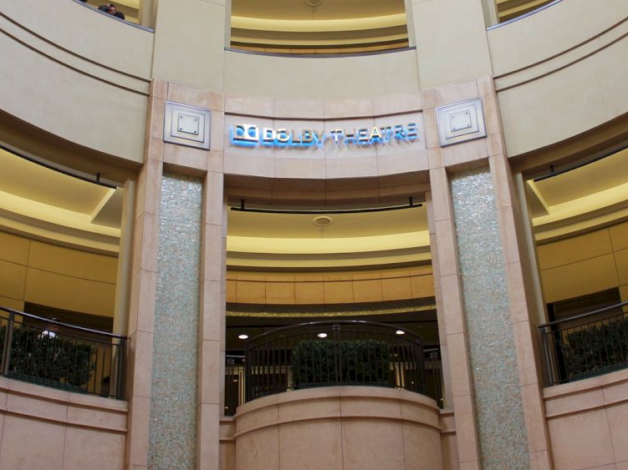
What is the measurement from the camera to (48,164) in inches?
512

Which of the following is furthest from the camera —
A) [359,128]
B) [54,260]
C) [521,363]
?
[54,260]

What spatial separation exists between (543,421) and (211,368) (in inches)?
181

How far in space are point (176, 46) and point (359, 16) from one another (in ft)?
19.2

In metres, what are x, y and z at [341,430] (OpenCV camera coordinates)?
(0.37, 2.60, 11.67)

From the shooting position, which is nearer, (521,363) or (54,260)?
(521,363)

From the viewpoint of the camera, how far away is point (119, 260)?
12903 mm

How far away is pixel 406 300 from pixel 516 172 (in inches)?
194

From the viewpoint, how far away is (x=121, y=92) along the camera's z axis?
13.4 metres

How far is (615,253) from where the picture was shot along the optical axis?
1678 cm

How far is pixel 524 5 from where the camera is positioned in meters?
17.8

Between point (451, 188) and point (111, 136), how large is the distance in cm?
531

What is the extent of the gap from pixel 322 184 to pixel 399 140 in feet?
4.73

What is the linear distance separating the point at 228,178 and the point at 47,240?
507 cm

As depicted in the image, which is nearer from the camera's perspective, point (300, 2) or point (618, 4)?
point (618, 4)

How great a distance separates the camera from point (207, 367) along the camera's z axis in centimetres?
1228

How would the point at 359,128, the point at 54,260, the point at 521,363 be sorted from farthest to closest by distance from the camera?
the point at 54,260 > the point at 359,128 > the point at 521,363

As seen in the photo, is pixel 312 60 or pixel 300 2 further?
pixel 300 2

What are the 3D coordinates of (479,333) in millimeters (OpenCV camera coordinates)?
(2402, 1429, 12557)

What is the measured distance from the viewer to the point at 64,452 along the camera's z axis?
11.0m

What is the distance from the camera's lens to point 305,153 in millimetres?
14097

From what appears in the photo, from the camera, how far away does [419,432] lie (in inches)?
470

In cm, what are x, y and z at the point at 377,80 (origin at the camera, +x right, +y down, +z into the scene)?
(108, -262, 1458)
